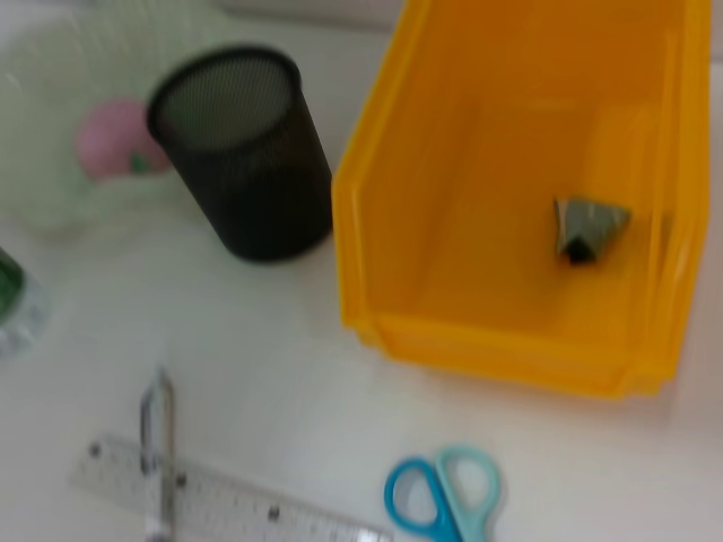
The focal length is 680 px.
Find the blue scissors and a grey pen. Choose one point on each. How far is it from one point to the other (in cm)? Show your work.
Blue scissors: pixel (458, 524), depth ≈ 30.5 cm
Grey pen: pixel (156, 405), depth ≈ 36.4 cm
Gap in the image plane ≈ 15.7 cm
Depth gap = 36.4 − 30.5 = 5.9 cm
Distance = √(gap in the image plane² + depth gap²) = √(15.7² + 5.9²) = 16.8 cm
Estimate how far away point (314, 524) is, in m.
0.32
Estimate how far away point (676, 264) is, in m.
0.26
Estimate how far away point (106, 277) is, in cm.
43.5
